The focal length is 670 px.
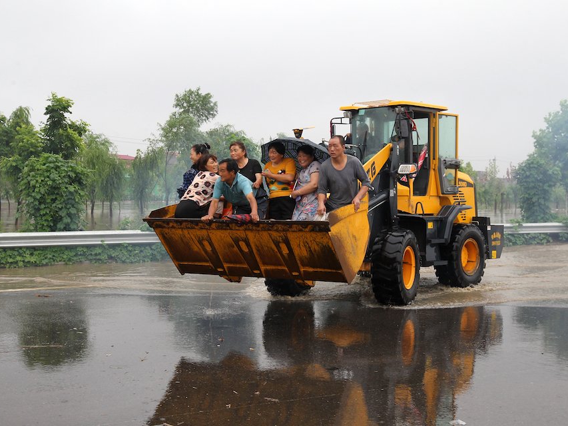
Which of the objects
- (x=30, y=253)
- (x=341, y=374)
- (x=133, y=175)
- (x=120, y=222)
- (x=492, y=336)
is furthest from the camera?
(x=133, y=175)

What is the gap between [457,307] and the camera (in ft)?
34.2

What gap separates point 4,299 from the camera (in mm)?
10775

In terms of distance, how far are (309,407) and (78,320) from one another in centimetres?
470

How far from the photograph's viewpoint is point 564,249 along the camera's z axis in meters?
19.0

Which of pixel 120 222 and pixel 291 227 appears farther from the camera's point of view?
pixel 120 222

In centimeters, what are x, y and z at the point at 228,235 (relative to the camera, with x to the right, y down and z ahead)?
(-74, 30, 902)

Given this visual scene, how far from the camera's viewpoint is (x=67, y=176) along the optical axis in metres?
16.6

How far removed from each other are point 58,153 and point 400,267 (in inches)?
552

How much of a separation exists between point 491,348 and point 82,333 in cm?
498

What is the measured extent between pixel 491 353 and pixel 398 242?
2.70 meters

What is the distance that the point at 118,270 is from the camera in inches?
568

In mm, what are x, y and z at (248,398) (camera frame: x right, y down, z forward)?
(-307, 1611, 5843)

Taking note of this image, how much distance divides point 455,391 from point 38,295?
764cm

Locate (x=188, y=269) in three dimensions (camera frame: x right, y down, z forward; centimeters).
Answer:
(-139, 83, 983)

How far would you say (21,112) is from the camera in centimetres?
2845

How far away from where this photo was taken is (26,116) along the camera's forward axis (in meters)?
28.6

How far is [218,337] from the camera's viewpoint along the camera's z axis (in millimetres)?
8280

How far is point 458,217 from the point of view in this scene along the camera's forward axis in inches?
497

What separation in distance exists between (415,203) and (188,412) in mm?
7092

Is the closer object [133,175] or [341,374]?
[341,374]

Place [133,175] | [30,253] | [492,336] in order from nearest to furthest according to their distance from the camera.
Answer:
[492,336] < [30,253] < [133,175]

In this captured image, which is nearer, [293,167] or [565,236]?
[293,167]
